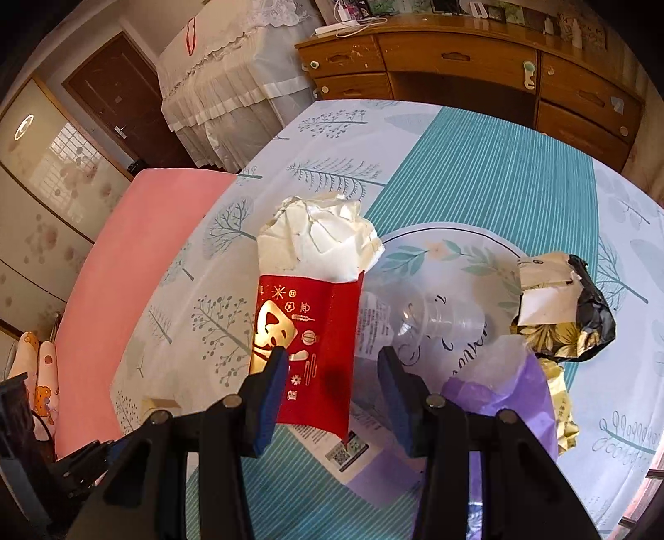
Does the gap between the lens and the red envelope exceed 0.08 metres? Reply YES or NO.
YES
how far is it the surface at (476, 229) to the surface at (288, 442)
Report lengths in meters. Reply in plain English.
That's roughly 0.232 metres.
